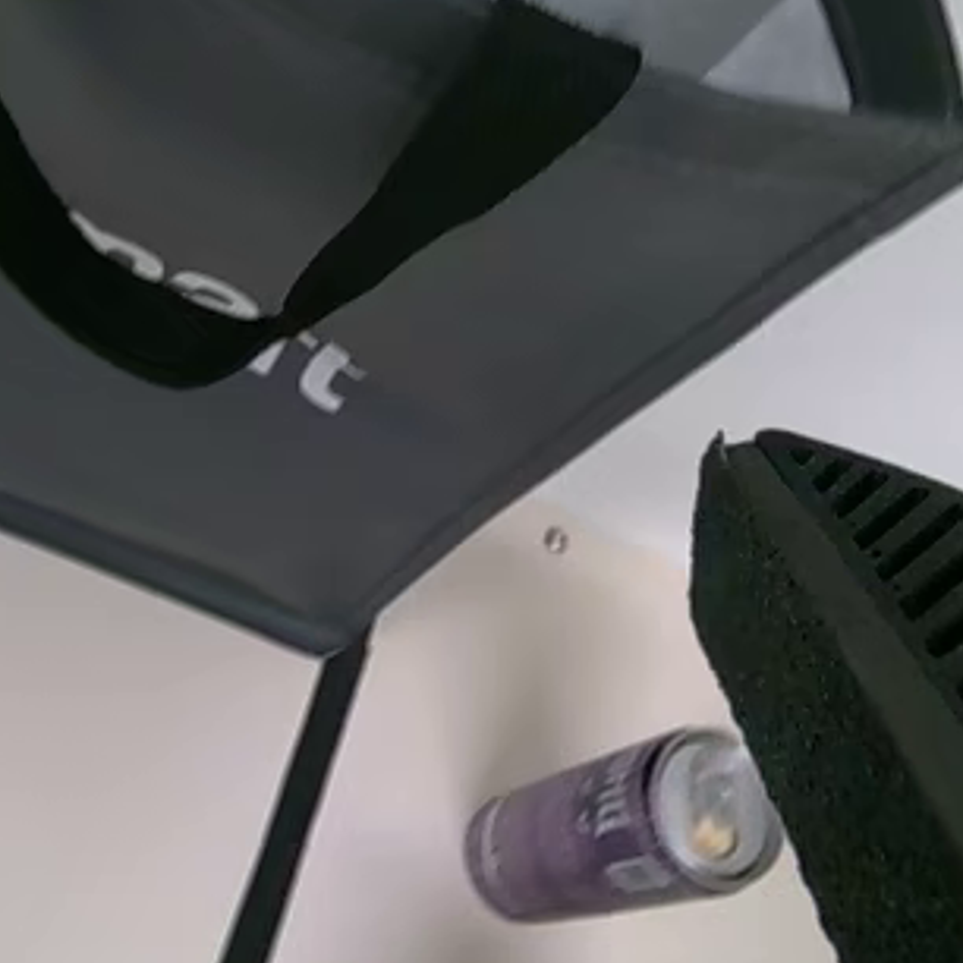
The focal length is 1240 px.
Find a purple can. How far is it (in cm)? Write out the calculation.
Pixel: (668, 819)
Endpoints: (595, 761), (644, 907)
Size in pixels = √((644 − 595)² + (907 − 761)²) = 154 px
True size ≈ 5.3 cm
Depth = focal length × true size / size in pixels = 1240 × 5.3 / 154 = 42.7 cm
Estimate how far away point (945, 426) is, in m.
0.51
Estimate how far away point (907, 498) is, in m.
0.10
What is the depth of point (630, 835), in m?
0.43
